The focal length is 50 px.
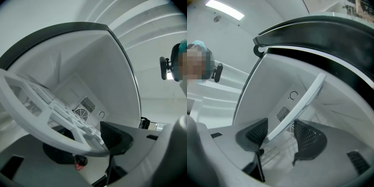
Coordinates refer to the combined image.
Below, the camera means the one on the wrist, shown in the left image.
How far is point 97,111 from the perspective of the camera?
1.054ft

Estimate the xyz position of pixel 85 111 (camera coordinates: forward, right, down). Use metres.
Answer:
(0.265, -0.040, 0.091)

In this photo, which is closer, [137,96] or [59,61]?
[59,61]

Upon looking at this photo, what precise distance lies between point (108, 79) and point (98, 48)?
0.088 m

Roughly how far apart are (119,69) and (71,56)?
0.110 meters

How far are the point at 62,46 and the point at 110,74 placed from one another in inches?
5.05

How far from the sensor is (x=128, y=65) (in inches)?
4.26

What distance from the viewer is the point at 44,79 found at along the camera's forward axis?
69 mm

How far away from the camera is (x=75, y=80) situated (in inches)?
9.68

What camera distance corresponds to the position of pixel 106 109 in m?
0.345

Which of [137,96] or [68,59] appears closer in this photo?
[68,59]

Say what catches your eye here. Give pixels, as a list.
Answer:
- white plastic grid shelf (10, 98)

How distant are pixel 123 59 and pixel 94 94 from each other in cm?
21.6

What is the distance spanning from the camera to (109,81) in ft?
0.555

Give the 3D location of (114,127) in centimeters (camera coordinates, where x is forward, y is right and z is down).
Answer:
(6.7, 3.0, 4.6)

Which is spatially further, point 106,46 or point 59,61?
point 106,46

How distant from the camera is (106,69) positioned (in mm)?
139

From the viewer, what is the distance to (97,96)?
295 millimetres
